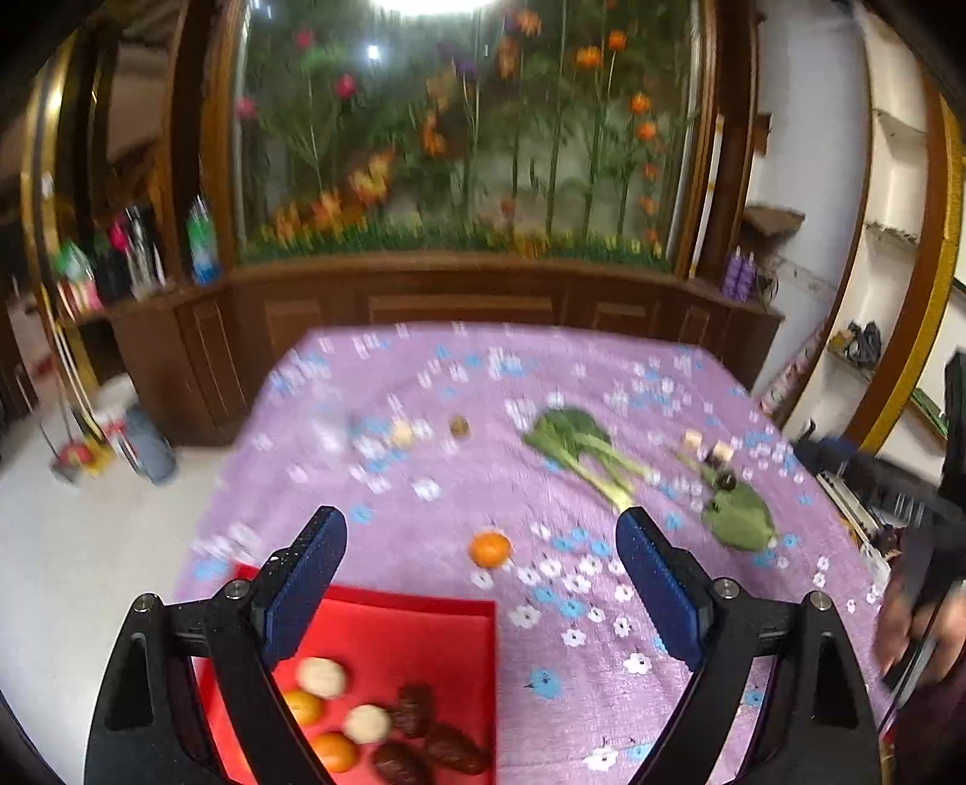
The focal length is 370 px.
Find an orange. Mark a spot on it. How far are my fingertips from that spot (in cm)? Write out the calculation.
Where the fingertips would meet: pixel (481, 503), depth: about 13.1 cm
Orange: pixel (491, 549), depth: about 31.3 cm
Ahead = object depth - fingertip depth = 31.3 - 13.1 = 18.2 cm
Right of the fingertips: about 0.8 cm
Down from the fingertips: about 9.1 cm
Straight-line distance = sqrt(ahead^2 + right^2 + down^2) = sqrt(18.2^2 + 0.8^2 + 9.1^2) = 20.4 cm
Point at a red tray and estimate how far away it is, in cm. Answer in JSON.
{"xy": [387, 639], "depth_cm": 25.6}
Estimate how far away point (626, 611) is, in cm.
28.8
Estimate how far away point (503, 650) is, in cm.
26.0
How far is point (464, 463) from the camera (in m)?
0.432
